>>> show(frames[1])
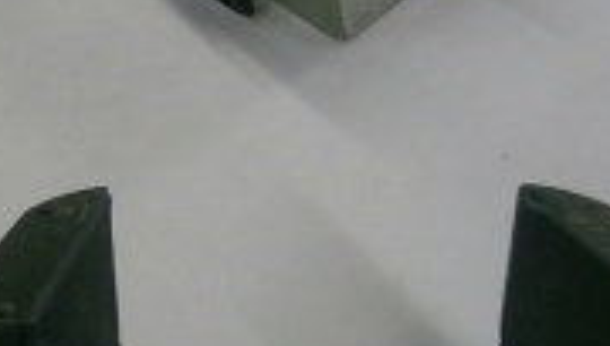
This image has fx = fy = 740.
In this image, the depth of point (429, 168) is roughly 158 mm.
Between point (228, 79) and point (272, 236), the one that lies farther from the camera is point (228, 79).
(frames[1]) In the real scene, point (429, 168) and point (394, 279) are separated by 27 mm, point to point.
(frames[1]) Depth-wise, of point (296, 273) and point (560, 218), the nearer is point (560, 218).
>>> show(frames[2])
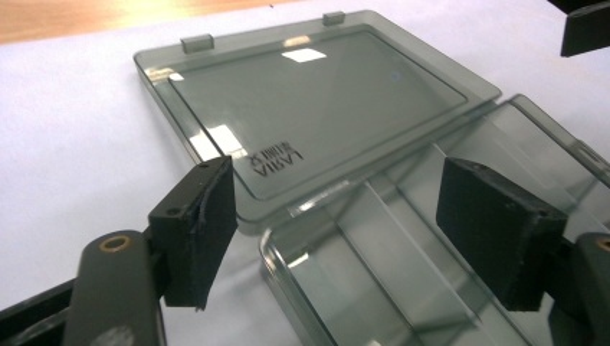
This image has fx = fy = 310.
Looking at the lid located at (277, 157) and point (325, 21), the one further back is point (325, 21).
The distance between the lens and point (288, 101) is 207 mm.
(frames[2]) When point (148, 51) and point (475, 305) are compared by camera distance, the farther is point (148, 51).
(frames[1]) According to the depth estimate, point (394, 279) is 144 mm from the camera.
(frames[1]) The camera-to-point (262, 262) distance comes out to 152 mm.
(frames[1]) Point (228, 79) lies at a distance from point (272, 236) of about 47 mm.
